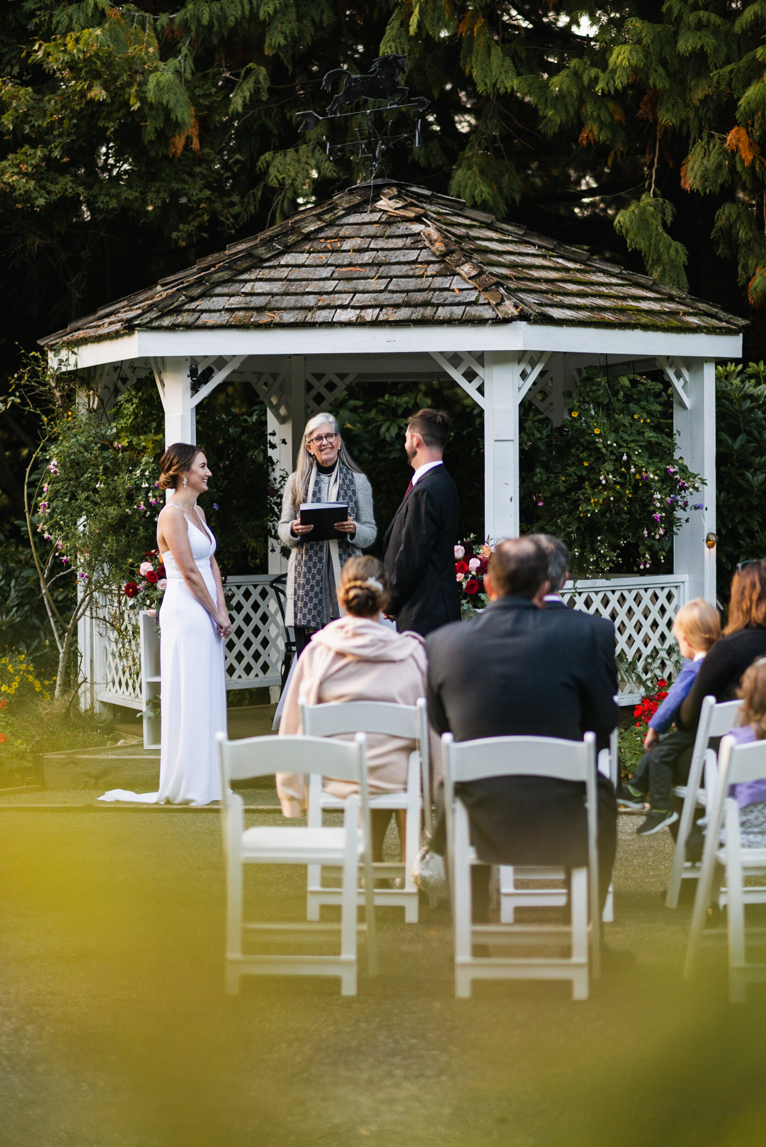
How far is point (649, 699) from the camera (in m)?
16.281
